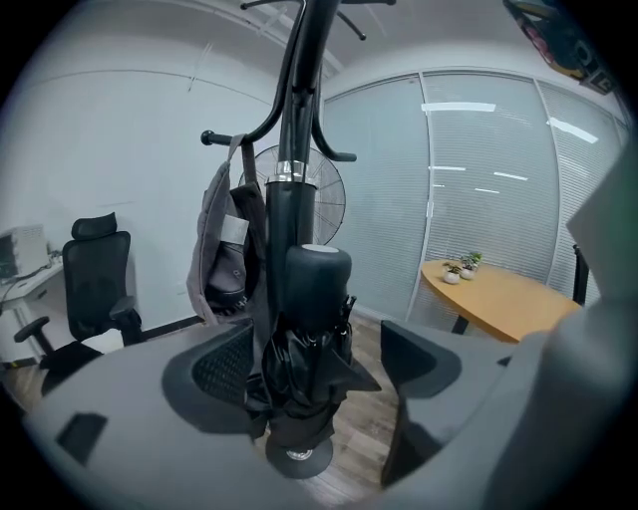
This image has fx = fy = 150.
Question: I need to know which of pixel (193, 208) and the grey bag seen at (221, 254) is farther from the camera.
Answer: pixel (193, 208)

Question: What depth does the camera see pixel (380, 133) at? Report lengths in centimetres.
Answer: 107.2 centimetres

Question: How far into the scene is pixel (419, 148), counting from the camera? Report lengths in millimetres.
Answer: 914 millimetres

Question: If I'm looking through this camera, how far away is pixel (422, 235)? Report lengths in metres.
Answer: 1.039 metres

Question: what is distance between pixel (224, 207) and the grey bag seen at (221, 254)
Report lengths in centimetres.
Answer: 5.2 centimetres

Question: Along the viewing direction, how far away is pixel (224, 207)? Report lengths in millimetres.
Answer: 143 millimetres

